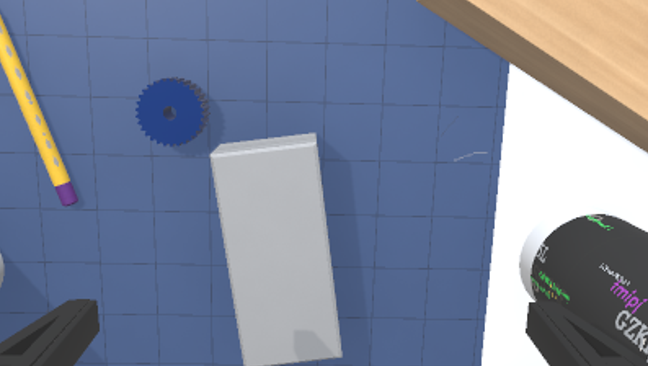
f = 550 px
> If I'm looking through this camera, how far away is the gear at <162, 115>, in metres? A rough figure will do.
0.24 metres.
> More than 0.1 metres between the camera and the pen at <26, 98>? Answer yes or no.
Yes.
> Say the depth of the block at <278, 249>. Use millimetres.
238 millimetres.
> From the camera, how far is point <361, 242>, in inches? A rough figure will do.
11 inches.
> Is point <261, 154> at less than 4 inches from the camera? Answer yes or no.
No.
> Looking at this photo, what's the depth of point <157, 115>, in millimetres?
240 millimetres.
